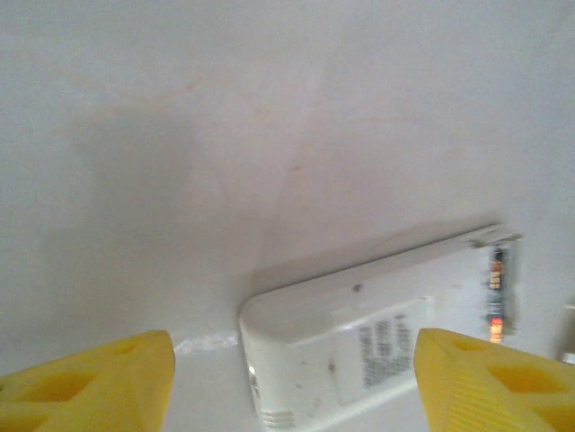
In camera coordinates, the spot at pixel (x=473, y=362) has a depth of 2.8 in.
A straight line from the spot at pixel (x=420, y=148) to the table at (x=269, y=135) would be 2.4 in long.
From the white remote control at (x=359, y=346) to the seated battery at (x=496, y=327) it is 2.9 in.
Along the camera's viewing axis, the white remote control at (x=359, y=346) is 4.7 in out.
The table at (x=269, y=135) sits 4.5 in from the camera.
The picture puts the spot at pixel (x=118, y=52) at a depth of 3.7 in.
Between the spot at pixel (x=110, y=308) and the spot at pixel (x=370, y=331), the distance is 3.3 in.
